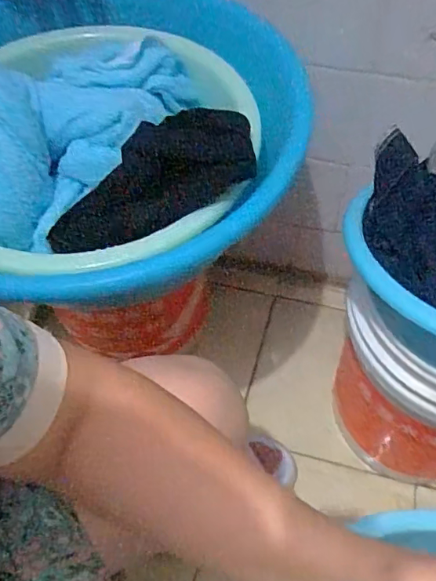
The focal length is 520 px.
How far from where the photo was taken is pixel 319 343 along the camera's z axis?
1.000 metres

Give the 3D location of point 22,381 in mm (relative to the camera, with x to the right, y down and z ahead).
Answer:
(-109, 51, 291)

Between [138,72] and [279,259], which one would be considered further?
[279,259]

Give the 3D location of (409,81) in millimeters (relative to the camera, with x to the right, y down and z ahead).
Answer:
(259, -281, 700)

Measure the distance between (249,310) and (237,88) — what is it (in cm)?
56.7

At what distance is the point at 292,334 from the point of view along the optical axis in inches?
42.08

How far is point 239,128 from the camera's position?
1.631ft

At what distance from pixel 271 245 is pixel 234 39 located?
1.344 feet

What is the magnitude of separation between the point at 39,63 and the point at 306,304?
657mm

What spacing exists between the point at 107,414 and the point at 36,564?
149 mm

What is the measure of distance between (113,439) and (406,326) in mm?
337

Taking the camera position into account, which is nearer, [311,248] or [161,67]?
[161,67]

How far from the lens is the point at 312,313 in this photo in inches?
41.09

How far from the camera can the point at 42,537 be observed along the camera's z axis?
1.223 ft

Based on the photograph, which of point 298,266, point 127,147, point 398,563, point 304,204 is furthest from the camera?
point 298,266

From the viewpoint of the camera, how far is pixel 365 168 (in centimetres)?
79.2

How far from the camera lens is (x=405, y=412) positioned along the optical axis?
2.037 feet

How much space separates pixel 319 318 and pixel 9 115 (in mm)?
711

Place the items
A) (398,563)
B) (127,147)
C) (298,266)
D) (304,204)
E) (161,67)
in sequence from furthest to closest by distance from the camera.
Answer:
(298,266)
(304,204)
(161,67)
(127,147)
(398,563)

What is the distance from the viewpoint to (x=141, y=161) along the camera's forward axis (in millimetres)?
519

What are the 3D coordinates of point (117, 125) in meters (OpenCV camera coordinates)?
(-0.099, -0.163, 0.520)

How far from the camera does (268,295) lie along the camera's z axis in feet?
3.468

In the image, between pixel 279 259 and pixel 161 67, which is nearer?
pixel 161 67
